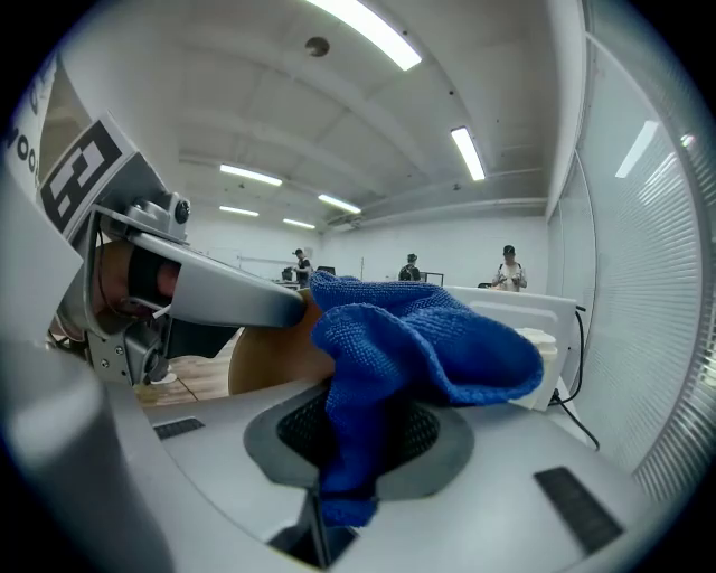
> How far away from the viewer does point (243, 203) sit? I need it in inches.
182.9 inches
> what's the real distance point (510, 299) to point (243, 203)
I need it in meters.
6.749 meters
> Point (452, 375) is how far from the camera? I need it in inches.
2.8 inches
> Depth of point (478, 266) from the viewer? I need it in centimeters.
308.6 centimeters
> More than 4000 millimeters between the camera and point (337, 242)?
yep
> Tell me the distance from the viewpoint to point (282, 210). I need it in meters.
5.342 meters
